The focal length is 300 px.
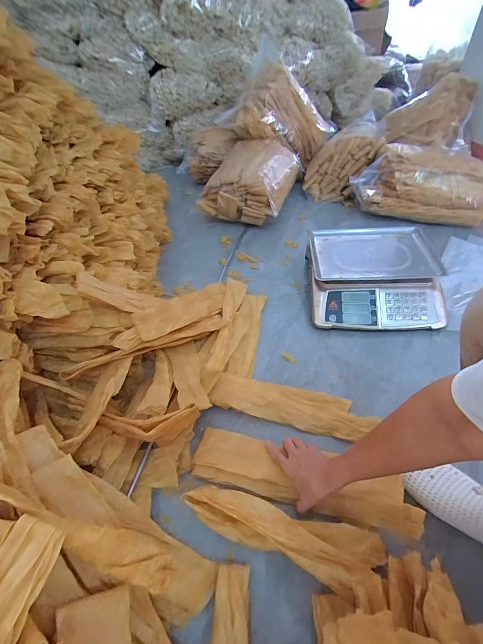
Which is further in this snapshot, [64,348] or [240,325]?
[240,325]

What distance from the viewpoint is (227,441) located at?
60.7 cm

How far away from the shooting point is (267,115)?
1203mm

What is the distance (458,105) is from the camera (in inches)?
42.01

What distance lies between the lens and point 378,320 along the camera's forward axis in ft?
2.552

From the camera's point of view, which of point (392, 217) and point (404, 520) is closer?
point (404, 520)

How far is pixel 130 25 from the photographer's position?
1312mm

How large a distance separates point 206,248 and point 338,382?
2.343 ft

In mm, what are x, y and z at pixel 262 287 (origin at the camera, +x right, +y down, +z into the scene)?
(65, -107, 915)

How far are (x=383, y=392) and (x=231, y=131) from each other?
1244mm

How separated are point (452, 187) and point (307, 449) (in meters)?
0.994

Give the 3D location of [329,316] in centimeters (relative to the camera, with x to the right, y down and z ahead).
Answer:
(23.2, -1.3, 78.1)

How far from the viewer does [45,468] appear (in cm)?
43.0

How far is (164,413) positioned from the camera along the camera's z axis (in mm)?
569

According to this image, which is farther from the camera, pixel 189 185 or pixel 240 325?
pixel 189 185

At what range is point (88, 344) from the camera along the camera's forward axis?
2.169 feet

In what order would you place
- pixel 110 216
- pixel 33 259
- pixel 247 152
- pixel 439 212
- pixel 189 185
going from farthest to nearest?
pixel 189 185 → pixel 247 152 → pixel 439 212 → pixel 110 216 → pixel 33 259

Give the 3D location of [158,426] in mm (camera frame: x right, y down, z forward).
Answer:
(-151, 191, 536)

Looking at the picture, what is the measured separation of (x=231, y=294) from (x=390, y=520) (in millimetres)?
623

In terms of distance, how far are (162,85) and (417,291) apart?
151.6 centimetres

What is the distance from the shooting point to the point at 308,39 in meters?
1.466

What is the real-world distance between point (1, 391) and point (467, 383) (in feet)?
2.215

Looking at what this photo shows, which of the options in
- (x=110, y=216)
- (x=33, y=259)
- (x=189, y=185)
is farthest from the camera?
(x=189, y=185)
